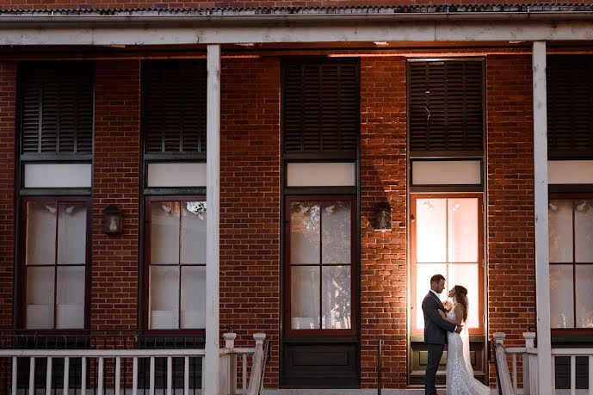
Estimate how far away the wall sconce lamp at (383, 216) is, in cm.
1093.8
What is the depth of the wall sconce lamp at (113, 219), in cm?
1110.2
